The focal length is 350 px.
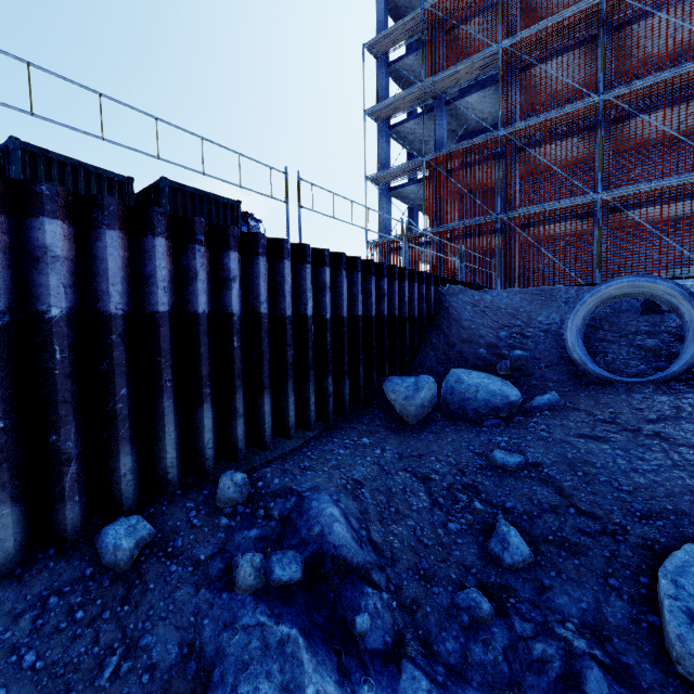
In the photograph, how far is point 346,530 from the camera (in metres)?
4.01

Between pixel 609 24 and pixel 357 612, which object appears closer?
pixel 357 612

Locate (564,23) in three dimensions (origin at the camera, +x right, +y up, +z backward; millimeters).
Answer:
(9726, 14480, -15523)

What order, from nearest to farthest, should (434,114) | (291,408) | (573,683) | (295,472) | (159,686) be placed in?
(159,686) < (573,683) < (295,472) < (291,408) < (434,114)

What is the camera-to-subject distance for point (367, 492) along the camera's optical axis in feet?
15.8

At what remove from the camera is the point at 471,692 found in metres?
2.97

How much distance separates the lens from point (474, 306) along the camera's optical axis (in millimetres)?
10445

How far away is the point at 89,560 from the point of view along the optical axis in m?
3.42

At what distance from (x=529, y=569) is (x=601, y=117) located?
18.1 m

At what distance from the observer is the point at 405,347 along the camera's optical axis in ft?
29.1

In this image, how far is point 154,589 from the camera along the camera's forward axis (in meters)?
3.29

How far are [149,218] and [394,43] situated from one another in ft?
81.7

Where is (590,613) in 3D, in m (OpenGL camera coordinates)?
(2.44, -2.67, -3.48)

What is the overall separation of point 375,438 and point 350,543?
2.37 meters

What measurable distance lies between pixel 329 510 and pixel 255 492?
100cm

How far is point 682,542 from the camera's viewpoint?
3.81m

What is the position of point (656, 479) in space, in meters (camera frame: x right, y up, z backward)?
(4.08, -1.75, -4.57)

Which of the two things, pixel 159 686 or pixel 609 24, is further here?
pixel 609 24

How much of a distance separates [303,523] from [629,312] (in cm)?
1075

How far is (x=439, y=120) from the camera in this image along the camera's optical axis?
67.8ft

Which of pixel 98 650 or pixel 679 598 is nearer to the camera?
pixel 98 650

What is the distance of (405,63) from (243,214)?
16959 millimetres

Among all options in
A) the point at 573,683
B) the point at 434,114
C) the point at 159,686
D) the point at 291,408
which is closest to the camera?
the point at 159,686
